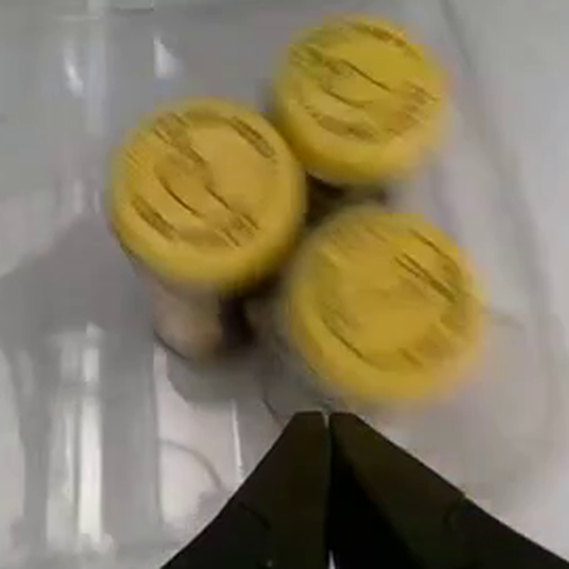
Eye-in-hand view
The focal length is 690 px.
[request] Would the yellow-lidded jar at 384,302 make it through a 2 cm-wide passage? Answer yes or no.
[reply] no
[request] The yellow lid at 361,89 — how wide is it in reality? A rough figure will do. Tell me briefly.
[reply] That'd be about 5 cm.
